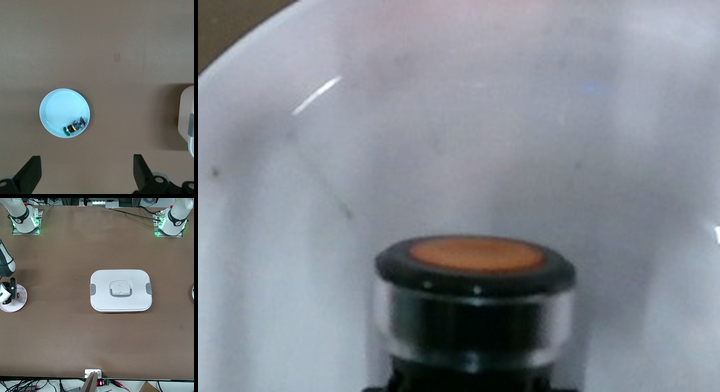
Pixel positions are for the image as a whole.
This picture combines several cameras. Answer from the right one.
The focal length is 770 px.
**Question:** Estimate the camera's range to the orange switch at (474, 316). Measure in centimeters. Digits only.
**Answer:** 11.8

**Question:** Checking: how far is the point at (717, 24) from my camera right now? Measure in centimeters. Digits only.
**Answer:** 12.7

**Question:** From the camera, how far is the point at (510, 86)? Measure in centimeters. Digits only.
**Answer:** 14.1

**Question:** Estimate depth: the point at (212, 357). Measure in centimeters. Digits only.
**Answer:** 16.2

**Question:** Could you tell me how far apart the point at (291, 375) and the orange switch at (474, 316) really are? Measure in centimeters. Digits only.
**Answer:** 5.9

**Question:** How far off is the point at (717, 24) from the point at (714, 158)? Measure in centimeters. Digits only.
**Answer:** 2.5

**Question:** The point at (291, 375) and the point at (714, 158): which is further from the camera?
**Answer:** point at (291, 375)

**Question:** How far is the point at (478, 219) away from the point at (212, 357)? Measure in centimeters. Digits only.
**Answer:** 6.2

